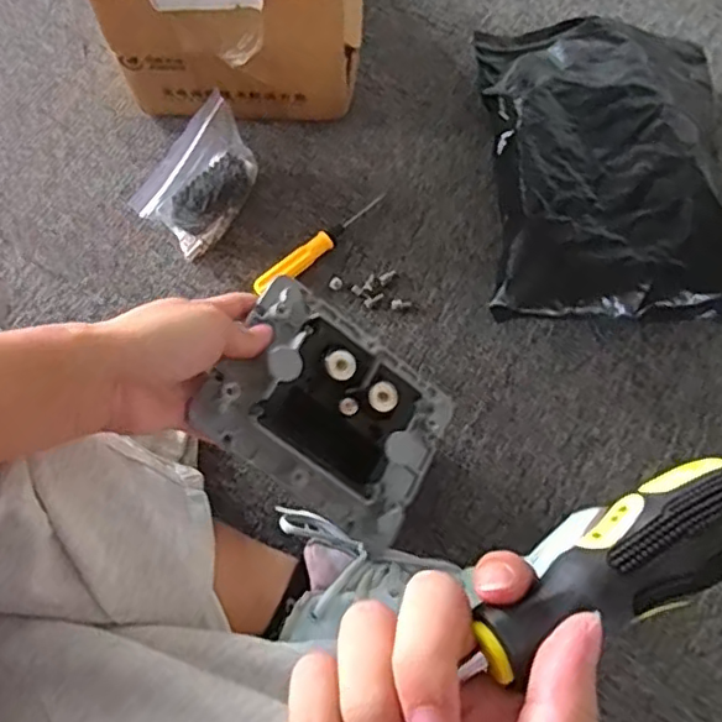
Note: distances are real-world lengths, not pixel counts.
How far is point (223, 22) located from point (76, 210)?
20.0 centimetres

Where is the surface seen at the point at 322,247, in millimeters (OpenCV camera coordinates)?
(-31, -89, 528)

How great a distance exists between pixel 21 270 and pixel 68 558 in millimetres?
275

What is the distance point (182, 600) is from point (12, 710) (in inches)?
3.76

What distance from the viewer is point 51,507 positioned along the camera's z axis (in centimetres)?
34.6

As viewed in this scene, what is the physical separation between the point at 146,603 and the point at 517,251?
317mm

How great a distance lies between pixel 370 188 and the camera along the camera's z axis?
555 mm

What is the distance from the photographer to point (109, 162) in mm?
553

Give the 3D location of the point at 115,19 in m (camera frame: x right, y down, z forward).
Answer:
(-0.168, -0.235, 0.441)

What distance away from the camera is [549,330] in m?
0.523

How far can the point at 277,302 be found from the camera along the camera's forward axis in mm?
432

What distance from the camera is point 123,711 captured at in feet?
1.100

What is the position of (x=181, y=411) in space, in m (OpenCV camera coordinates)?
(-0.105, 0.028, 0.398)

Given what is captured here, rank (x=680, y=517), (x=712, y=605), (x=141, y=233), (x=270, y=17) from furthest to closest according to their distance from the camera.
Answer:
(x=141, y=233), (x=712, y=605), (x=270, y=17), (x=680, y=517)

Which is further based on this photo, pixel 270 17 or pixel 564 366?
pixel 564 366

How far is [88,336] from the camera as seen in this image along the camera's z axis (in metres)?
0.325

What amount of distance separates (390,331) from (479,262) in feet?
0.293

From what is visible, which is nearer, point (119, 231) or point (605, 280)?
point (605, 280)

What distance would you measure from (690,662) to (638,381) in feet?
0.588

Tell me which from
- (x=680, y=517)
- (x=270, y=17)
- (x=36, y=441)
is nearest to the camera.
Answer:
(x=680, y=517)

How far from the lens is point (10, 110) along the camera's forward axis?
561mm

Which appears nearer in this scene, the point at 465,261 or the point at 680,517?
the point at 680,517

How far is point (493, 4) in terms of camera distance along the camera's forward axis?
1.967 feet
